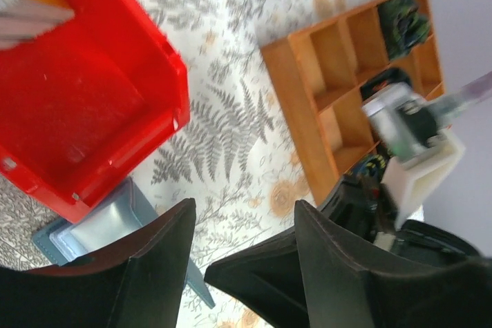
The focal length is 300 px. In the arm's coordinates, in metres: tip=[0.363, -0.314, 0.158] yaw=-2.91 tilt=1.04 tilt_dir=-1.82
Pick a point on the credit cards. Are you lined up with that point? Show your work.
Credit cards: at (3, 20)
Spot straight below the gripper: (145, 186)
Error right in the image ≈ -0.098 m
Error up in the image ≈ 0.096 m
Image right, in the arm's axes = (cos(yaw), sin(yaw)) = (cos(-2.91), sin(-2.91)) = (-0.973, -0.230)
Image up, in the arm's axes = (-sin(yaw), cos(yaw)) = (0.230, -0.973)
Move = error right × image right + error up × image up = -0.098 × (-0.973, -0.230) + 0.096 × (0.230, -0.973) = (0.117, -0.071) m
Goal = tip + move = (0.363, -0.314) + (0.117, -0.071) = (0.480, -0.385) m
Length of the move = √(0.117² + (-0.071)²) = 0.137 m
Lined up (within 0.02 m)? 0.137 ≥ 0.02, so no
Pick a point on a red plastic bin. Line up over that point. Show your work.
Red plastic bin: at (93, 100)
Spot straight below the gripper: (145, 186)
Error right in the image ≈ -0.044 m
Error up in the image ≈ 0.071 m
Image right, in the arm's axes = (cos(yaw), sin(yaw)) = (cos(-2.91), sin(-2.91)) = (-0.973, -0.230)
Image up, in the arm's axes = (-sin(yaw), cos(yaw)) = (0.230, -0.973)
Move = error right × image right + error up × image up = -0.044 × (-0.973, -0.230) + 0.071 × (0.230, -0.973) = (0.059, -0.059) m
Goal = tip + move = (0.363, -0.314) + (0.059, -0.059) = (0.422, -0.373) m
Length of the move = √(0.059² + (-0.059)²) = 0.083 m
Lined up already (within 0.02 m)? 0.083 ≥ 0.02, so no
